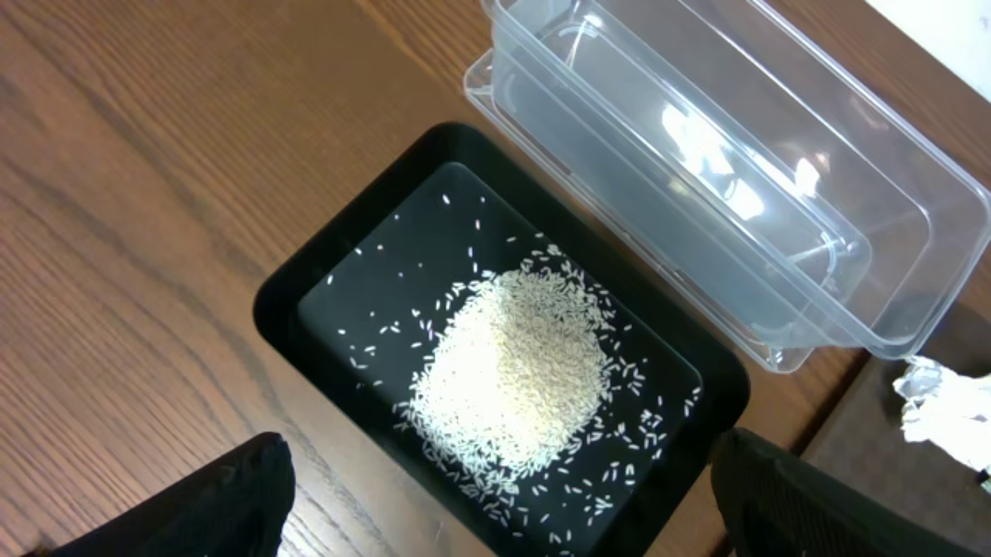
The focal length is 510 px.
Input: Which gripper side, left or right, should face away from the white tissue for a sideways push, as the camera sees it?
[A] right
[B] left
Output: [B] left
Input: A puck slides from the white tissue horizontally toward the left border of the image. Will it go over the image's central vertical line?
[A] no
[B] yes
Output: [B] yes
